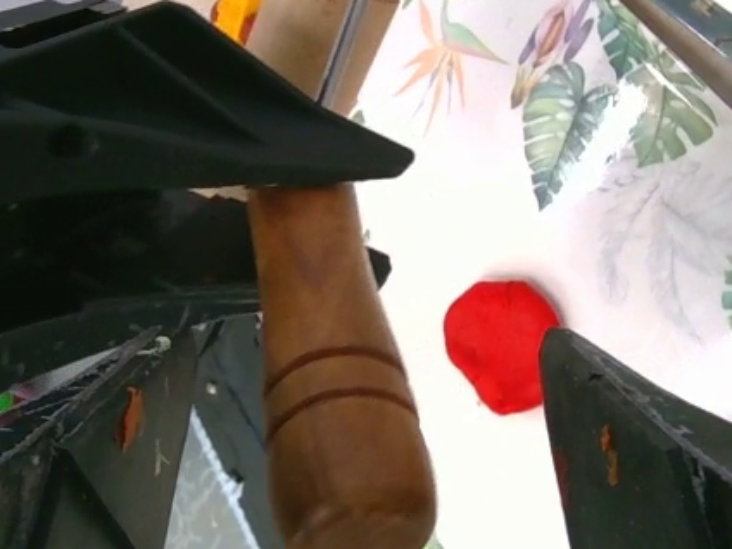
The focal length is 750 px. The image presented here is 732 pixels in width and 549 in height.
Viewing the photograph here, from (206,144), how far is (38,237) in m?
0.056

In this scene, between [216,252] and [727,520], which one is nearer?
[727,520]

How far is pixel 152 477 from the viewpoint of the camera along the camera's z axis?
0.122 metres

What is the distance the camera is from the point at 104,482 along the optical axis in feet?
0.330

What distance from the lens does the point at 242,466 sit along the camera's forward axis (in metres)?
0.568

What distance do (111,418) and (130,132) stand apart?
0.074 m

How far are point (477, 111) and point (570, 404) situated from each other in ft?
0.963

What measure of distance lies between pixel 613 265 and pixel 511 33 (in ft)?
0.430

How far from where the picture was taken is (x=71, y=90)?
0.552 ft

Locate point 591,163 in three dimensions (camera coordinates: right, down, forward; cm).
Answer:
(10.5, -5.2, 34.4)

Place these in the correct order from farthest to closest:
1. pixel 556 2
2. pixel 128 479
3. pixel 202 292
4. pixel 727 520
pixel 556 2 > pixel 202 292 > pixel 128 479 > pixel 727 520

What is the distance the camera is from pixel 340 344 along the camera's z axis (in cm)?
14.4

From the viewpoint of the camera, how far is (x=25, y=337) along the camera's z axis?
0.175m

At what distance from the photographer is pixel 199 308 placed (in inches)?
7.53

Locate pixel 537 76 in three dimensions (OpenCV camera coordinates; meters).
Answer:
(0.086, -0.099, 0.365)

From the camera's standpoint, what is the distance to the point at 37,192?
15.3 centimetres

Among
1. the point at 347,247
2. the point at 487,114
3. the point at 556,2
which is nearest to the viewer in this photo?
the point at 347,247

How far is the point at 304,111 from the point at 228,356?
0.416 m

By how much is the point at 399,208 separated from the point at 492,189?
7.0 cm

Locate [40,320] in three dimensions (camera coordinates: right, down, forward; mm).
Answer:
(-76, 11, 176)

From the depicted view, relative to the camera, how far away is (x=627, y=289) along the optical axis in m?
0.333

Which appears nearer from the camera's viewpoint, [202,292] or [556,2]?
[202,292]

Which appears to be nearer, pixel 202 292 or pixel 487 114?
pixel 202 292
